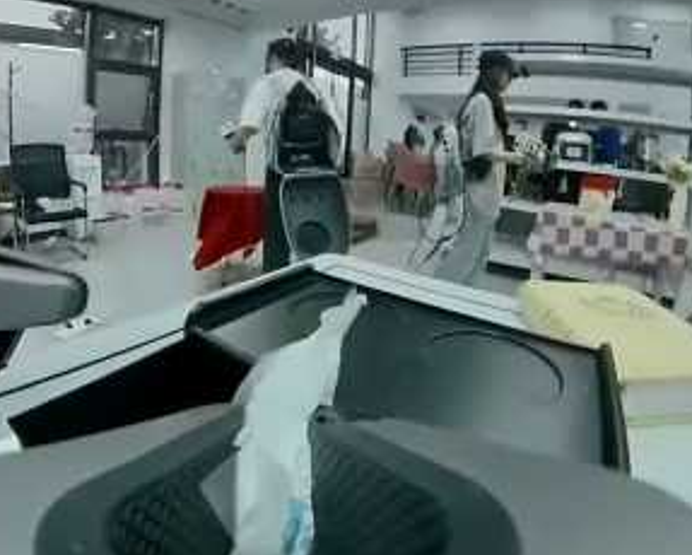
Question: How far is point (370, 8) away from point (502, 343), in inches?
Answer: 178.3 in

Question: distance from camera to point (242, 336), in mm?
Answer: 219 mm

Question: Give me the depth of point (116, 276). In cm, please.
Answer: 244.5 cm

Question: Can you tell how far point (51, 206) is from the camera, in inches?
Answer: 91.3 in

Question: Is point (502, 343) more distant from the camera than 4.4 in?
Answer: yes

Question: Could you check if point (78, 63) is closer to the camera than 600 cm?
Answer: yes

